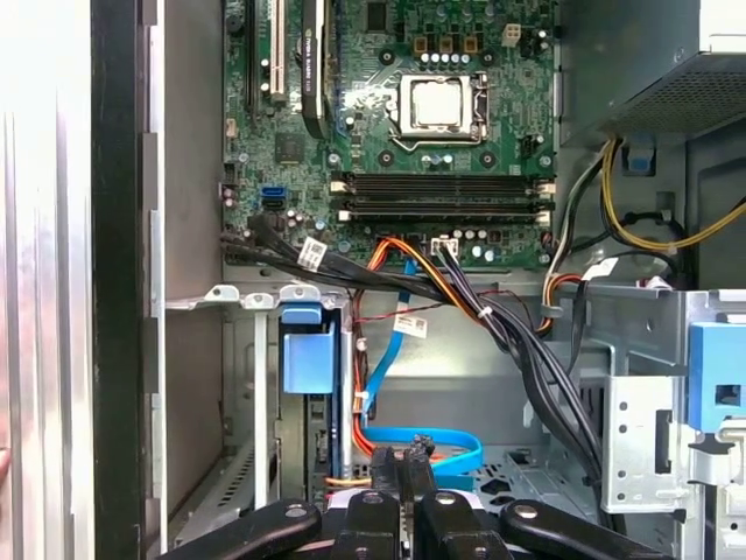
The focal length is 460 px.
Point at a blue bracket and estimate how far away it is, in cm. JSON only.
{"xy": [716, 343], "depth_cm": 19.1}
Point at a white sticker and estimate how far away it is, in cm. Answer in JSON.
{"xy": [315, 250], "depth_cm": 26.9}
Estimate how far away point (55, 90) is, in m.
0.355
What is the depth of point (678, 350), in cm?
20.6
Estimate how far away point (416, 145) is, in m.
0.337
